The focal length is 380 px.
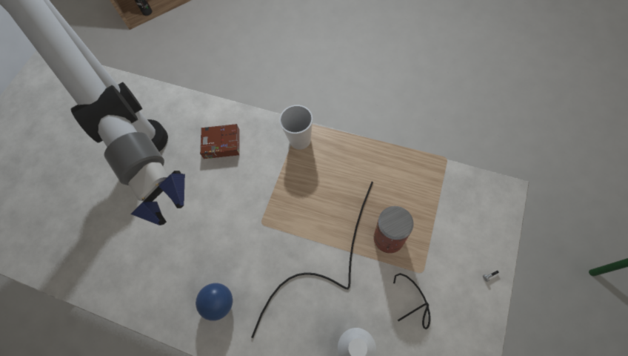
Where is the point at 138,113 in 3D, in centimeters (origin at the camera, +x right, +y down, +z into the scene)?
(-39.4, -14.4, 85.7)

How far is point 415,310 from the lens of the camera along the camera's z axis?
764 millimetres

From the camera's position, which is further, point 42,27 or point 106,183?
point 106,183

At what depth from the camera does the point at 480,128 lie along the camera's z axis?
1847mm

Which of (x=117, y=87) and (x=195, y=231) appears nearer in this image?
(x=117, y=87)

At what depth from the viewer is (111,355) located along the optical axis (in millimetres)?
1545

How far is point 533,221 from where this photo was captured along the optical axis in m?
1.650

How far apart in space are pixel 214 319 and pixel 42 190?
561 millimetres

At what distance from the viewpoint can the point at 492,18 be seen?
2.116 metres

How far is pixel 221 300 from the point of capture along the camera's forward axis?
0.738m

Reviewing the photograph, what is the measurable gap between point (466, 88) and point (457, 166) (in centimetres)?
122.4

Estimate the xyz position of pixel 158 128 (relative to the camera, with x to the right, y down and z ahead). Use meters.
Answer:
(-0.384, -0.121, 0.942)

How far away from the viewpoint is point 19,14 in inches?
22.22

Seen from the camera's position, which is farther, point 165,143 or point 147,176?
point 165,143

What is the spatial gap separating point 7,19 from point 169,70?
1112mm

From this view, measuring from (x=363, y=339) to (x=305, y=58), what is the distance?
1723mm

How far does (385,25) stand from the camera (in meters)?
2.147
